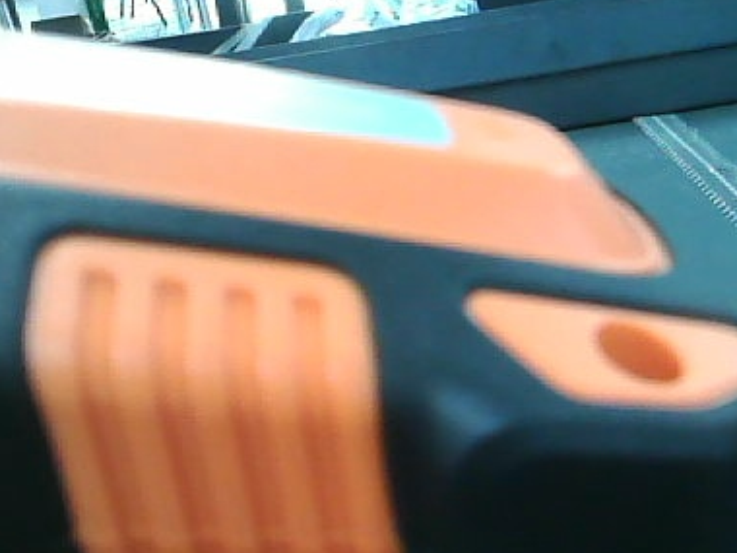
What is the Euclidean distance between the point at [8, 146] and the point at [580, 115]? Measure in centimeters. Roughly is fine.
65

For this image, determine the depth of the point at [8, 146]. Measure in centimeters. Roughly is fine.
7

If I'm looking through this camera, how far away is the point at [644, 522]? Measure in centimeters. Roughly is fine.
6

